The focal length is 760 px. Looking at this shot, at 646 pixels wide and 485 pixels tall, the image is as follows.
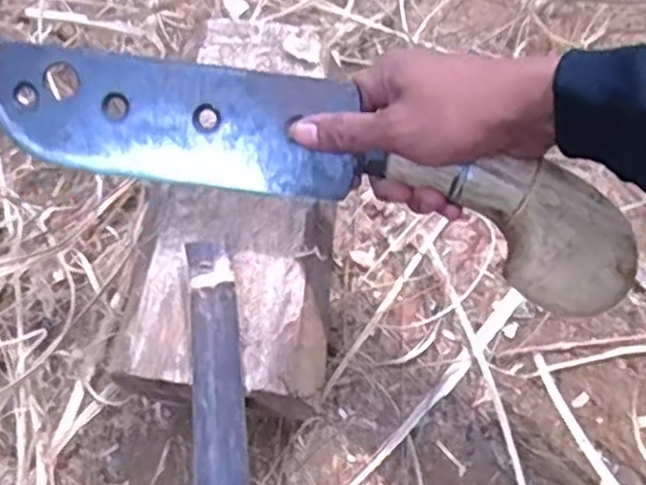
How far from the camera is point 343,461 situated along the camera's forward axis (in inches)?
21.79

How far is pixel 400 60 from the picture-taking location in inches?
16.23

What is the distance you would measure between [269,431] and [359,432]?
66 mm

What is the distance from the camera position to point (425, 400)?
569 millimetres

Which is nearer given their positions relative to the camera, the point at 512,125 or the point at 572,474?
the point at 512,125

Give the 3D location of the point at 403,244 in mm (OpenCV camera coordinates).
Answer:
(65, 2, 614)

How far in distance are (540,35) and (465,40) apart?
0.236ft

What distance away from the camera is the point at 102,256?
612 mm

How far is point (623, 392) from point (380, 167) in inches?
11.00

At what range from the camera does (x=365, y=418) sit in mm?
569

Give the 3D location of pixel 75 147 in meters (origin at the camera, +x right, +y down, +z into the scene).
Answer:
(-0.143, -0.055, 0.445)

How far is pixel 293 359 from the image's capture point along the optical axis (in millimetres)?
457

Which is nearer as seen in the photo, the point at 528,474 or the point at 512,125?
the point at 512,125

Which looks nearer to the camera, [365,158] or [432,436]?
[365,158]

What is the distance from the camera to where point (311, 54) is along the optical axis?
538 millimetres

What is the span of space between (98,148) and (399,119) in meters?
0.18

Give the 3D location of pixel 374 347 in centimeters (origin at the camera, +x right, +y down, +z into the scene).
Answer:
(3.9, 8.0, 58.5)

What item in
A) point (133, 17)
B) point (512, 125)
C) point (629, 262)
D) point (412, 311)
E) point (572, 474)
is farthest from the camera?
point (133, 17)

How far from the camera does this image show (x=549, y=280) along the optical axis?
43.0 cm

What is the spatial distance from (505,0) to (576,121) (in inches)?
16.55

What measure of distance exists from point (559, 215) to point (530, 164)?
0.107ft

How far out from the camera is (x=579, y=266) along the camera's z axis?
42.4 centimetres

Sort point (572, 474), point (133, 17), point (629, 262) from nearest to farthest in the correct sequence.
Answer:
1. point (629, 262)
2. point (572, 474)
3. point (133, 17)
